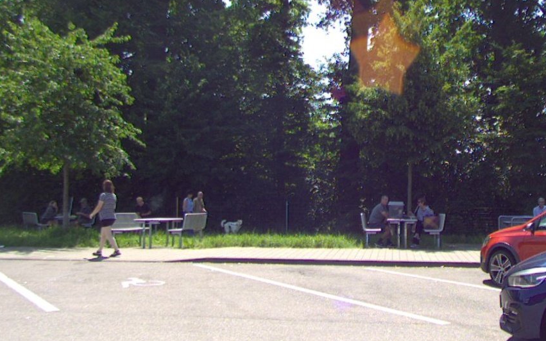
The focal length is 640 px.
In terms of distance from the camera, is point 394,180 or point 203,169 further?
point 203,169

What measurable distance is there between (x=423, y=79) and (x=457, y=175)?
317 inches

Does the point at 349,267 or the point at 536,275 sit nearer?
the point at 536,275

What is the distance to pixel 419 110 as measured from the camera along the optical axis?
17518 mm

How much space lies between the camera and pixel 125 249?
15858 millimetres

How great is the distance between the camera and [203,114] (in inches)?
1101

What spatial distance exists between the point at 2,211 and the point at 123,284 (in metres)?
23.8

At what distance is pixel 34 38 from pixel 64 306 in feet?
39.8

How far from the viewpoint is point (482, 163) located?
24.4 metres

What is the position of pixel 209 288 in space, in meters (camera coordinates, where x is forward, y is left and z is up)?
(9.86, 0.96, -1.75)

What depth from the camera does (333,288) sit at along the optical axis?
9.79 metres

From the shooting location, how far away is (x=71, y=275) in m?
11.5

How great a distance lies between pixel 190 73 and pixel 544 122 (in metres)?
15.2

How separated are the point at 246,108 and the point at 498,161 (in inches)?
464

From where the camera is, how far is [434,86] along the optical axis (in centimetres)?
1795

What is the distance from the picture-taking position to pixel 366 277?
10.9 metres

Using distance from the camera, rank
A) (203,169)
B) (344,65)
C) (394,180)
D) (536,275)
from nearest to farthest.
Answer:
(536,275), (394,180), (203,169), (344,65)

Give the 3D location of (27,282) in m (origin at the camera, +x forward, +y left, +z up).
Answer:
(10.57, 3.87, -1.74)

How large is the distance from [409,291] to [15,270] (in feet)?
24.3

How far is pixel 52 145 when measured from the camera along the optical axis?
1865 centimetres

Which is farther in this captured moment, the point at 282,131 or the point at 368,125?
the point at 282,131

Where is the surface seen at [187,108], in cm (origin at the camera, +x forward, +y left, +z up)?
(2745, 353, 254)

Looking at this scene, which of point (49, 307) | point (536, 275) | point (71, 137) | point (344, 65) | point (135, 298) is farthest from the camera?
point (344, 65)
